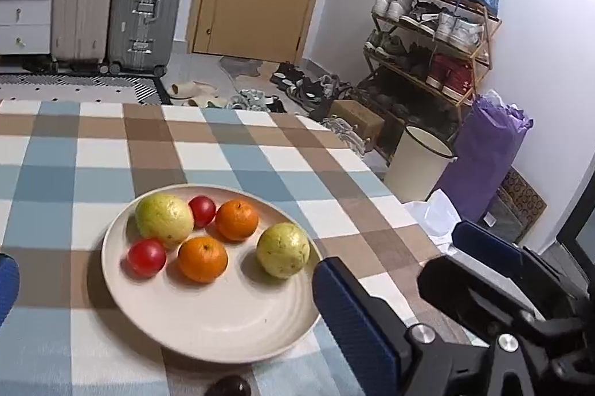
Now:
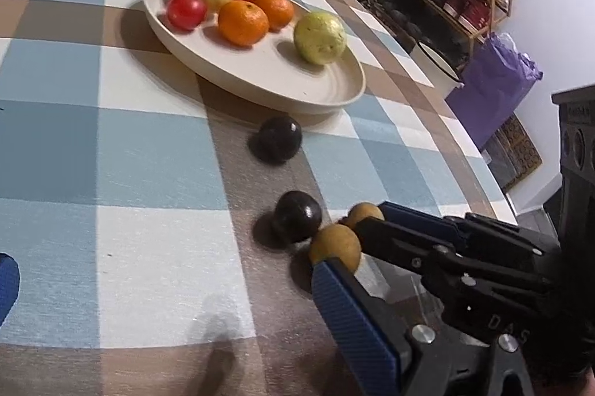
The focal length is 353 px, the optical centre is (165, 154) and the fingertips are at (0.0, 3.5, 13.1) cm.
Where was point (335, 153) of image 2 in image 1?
[292, 375]
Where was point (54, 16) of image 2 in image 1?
[25, 270]
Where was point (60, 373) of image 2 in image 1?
out of view
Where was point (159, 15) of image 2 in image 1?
[122, 261]
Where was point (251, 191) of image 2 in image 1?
out of view
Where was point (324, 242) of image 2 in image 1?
out of view
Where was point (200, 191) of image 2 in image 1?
out of view
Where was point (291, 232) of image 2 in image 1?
out of view
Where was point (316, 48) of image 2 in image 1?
[278, 269]
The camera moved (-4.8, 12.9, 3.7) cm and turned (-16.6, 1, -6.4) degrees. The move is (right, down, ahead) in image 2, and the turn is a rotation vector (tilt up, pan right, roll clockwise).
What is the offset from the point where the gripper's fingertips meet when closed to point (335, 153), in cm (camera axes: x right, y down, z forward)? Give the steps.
Match in image 1: (292, 375)
Lens distortion: too large to triangulate
Estimated depth ≈ 25.8 cm
Right of the camera ≈ 13.5 cm
Down from the camera ≈ -0.1 cm
Offset = (right, down, depth) − fingertips = (13.5, -0.1, 25.8) − (0.0, 3.5, 13.1) = (13.5, -3.6, 12.7) cm
Between the fingers? no
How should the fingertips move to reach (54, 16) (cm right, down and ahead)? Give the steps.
Match in image 1: (25, 270)
Lens distortion: too large to triangulate
Estimated depth ≈ 28.6 cm
Right of the camera ≈ -9.9 cm
Down from the camera ≈ -12.3 cm
Offset = (right, down, depth) − fingertips = (-9.9, -12.3, 28.6) − (0.0, 3.5, 13.1) = (-9.9, -15.8, 15.5) cm
Between the fingers? no
